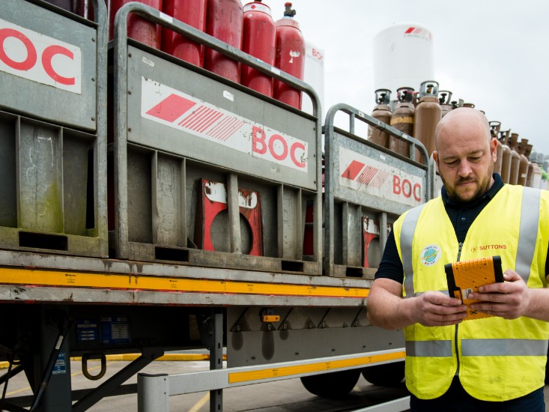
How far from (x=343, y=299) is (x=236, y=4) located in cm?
217

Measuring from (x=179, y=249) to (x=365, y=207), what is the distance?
1938mm

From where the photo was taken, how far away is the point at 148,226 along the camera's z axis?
2.97 meters

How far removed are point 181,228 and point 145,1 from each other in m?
1.32

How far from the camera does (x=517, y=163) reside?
717 cm

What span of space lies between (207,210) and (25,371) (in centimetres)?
126

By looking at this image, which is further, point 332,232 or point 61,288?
point 332,232

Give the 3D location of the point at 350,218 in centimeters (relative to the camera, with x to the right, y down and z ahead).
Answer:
(60, 10, 430)

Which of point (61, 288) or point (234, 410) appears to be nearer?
point (61, 288)

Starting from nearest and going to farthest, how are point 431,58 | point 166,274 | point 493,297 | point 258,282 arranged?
point 493,297
point 166,274
point 258,282
point 431,58

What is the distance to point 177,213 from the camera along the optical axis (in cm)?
307

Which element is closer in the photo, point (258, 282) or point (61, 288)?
point (61, 288)

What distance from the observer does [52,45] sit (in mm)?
2557

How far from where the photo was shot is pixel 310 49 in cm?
573

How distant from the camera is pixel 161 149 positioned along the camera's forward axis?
9.74 feet

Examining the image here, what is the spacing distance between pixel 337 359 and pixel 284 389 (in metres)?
3.77

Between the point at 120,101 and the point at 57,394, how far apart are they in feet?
4.78

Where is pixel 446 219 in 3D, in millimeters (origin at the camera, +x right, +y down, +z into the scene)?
(577, 44, 1838)

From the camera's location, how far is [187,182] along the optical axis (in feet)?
10.3

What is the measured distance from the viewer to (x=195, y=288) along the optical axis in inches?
116

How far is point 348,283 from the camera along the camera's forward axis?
4.09m

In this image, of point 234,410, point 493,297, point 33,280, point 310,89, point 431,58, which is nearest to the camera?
point 493,297

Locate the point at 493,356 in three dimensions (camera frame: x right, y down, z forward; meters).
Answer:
(0.65, 0.45, 1.62)
